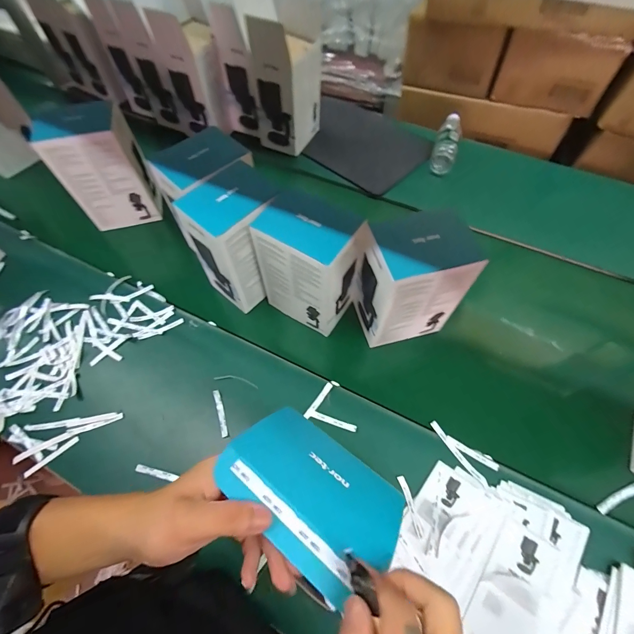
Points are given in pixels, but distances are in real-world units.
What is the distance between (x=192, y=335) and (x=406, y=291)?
436mm

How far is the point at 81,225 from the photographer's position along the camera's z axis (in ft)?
3.948

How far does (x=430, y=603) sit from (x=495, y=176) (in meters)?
1.053

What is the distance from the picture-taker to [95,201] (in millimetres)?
749

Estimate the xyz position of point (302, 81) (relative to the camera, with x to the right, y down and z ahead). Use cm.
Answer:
(-3.5, -58.0, 81.3)

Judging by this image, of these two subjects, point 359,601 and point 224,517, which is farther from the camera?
point 224,517

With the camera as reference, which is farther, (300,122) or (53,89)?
(53,89)

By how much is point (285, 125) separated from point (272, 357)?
2.078 feet

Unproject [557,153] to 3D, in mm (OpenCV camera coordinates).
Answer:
(700, -475, 960)

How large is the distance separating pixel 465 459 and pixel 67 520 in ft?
1.771

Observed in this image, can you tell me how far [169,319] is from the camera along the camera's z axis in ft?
2.245

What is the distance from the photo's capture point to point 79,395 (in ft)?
1.993

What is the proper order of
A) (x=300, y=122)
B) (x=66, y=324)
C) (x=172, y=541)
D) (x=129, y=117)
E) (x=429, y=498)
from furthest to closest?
(x=129, y=117), (x=300, y=122), (x=66, y=324), (x=429, y=498), (x=172, y=541)

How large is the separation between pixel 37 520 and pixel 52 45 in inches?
54.74

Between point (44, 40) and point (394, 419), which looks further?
point (44, 40)

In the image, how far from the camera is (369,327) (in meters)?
0.629

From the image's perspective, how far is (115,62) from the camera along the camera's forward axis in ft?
3.037

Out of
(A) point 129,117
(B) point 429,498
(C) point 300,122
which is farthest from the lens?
(A) point 129,117

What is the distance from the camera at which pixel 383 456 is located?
0.552 metres

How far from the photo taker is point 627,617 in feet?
1.454

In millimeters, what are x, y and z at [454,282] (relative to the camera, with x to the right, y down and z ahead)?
(212, -53, 507)

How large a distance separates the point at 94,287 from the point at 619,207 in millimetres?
1344

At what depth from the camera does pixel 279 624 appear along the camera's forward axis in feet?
1.502
